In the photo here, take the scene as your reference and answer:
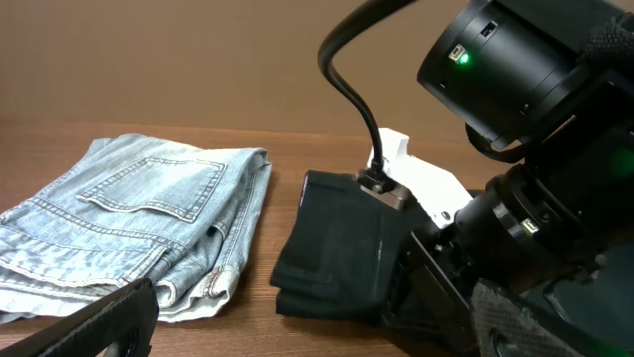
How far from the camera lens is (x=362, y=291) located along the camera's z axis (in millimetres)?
292

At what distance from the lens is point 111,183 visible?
1.224 feet

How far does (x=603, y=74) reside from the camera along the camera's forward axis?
12.9 centimetres

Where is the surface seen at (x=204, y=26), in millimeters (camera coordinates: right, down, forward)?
(-176, -238, 507)

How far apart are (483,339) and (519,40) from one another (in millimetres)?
123

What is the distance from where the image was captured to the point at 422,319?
218 mm

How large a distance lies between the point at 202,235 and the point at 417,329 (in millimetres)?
219

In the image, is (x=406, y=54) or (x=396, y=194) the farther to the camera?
(x=406, y=54)

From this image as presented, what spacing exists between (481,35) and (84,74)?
602mm

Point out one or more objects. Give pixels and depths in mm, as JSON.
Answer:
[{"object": "black shorts", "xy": [335, 248], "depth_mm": 332}]

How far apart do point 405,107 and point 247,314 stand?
484mm

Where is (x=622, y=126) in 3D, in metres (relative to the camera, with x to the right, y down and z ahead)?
(0.122, -0.021, 0.129)

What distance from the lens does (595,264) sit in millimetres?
158

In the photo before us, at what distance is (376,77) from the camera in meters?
0.581

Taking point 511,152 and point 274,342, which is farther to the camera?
point 274,342

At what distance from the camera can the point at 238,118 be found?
0.596m

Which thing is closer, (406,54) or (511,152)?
(511,152)

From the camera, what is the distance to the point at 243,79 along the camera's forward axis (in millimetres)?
558
